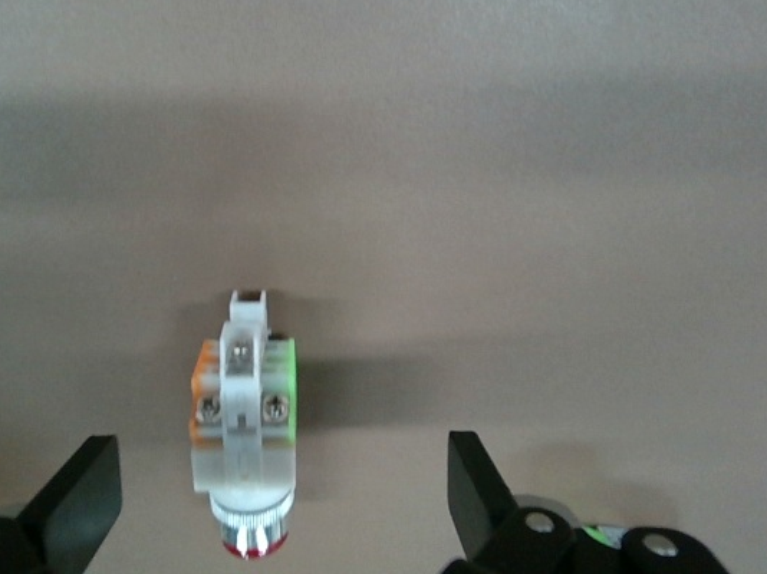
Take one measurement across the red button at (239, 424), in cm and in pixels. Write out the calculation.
Real size ≈ 3.0 cm
Endpoints: (190, 424), (296, 424)
Size in pixels = 296 − 190 = 106 px
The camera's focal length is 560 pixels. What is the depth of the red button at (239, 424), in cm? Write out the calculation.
Distance from the camera = focal length × real size / size in pixels = 560 × 3.0 / 106 = 15.8 cm
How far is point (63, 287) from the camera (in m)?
0.176
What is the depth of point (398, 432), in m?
0.199
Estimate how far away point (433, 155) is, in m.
0.168
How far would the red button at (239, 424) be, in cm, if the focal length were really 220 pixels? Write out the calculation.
Distance from the camera = focal length × real size / size in pixels = 220 × 3.0 / 106 = 6.2 cm
